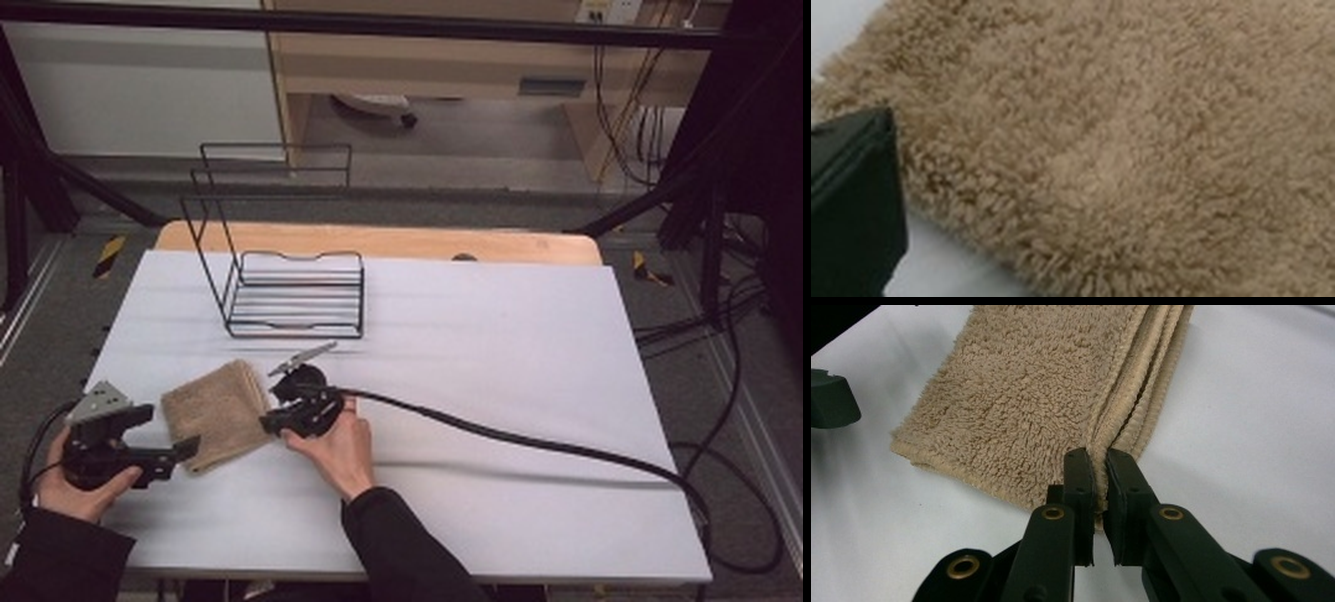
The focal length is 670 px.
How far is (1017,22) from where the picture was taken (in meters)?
0.153

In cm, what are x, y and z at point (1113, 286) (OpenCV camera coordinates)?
(0.8, 2.6, 13.1)

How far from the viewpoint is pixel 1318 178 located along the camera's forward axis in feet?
0.464

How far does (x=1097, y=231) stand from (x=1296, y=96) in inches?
2.28

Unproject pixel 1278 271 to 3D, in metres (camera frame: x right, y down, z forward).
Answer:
(0.041, 0.024, 0.131)

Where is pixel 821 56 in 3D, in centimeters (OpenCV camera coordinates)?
(-6.0, -2.3, 16.4)

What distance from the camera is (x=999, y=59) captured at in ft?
0.489

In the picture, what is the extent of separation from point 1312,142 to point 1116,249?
5.2 centimetres

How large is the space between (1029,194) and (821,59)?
0.218 feet

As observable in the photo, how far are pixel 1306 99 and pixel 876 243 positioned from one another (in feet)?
0.336

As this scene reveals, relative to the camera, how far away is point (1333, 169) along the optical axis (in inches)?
5.62

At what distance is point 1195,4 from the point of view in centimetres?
16.3

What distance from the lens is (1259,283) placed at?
13.0 cm

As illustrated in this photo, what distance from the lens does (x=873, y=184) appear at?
8.9cm

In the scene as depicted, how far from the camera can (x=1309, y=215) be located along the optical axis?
13.7 cm

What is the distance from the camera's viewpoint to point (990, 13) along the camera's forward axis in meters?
0.154

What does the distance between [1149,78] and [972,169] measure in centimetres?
4.3
